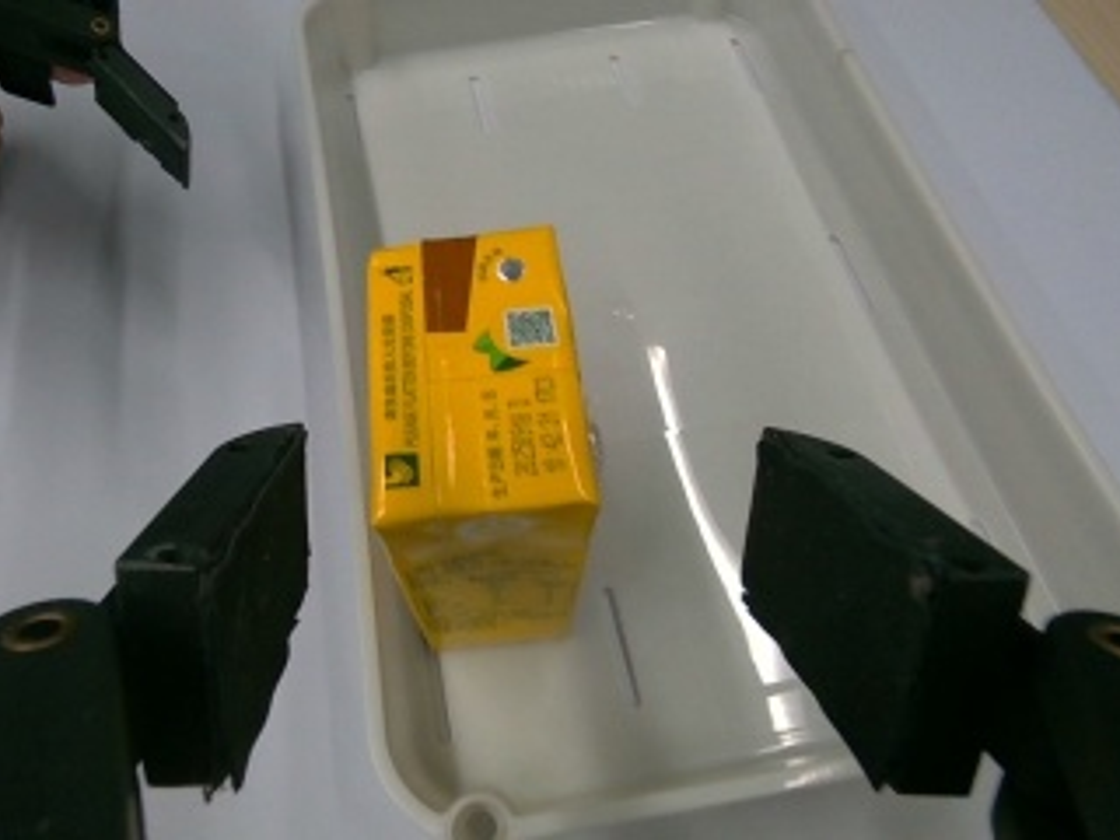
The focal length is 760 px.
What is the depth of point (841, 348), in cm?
27.6
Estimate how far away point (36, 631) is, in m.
0.07
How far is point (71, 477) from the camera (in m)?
0.26
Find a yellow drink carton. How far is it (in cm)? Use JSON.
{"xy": [477, 425], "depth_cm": 14.0}
